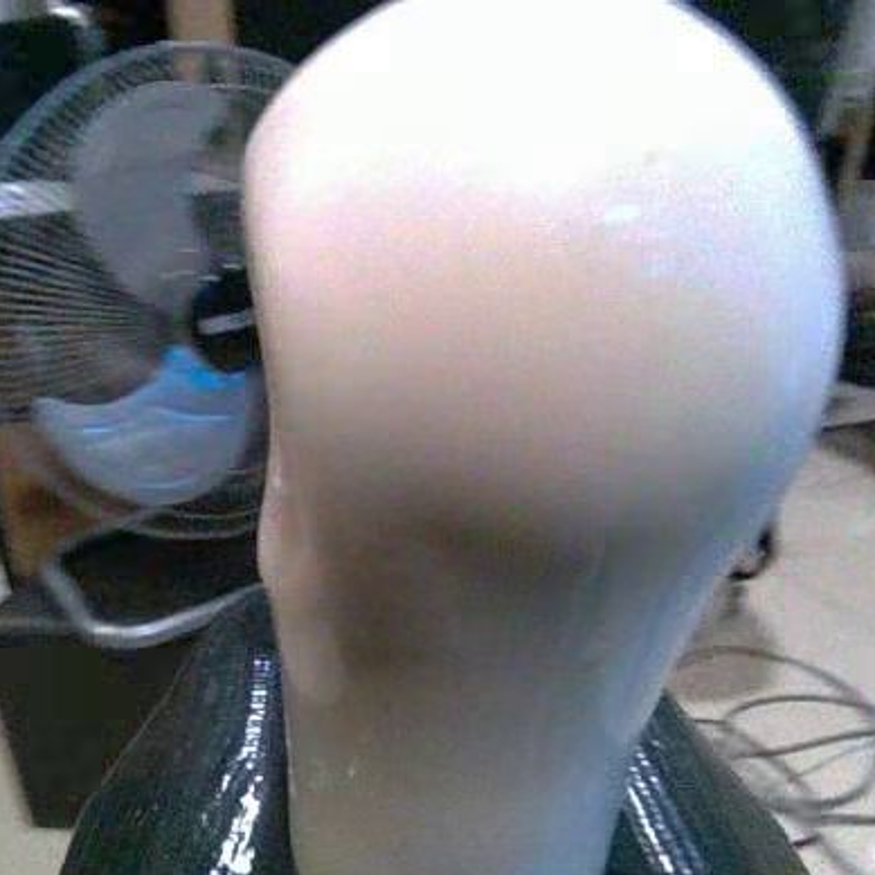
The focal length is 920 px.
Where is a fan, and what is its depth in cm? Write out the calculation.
Pixel: (104, 302)
Edge pixels: (102, 518), (131, 49)
Apparent span = sqrt((131 - 102)^2 + (518 - 49)^2) = 470 px
Physical span ≈ 38.6 cm
Depth = focal length * physical span / apparent span = 920 * 38.6 / 470 = 75.6 cm
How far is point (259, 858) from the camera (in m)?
0.057
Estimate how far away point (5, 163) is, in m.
0.710
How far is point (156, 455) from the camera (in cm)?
82.0
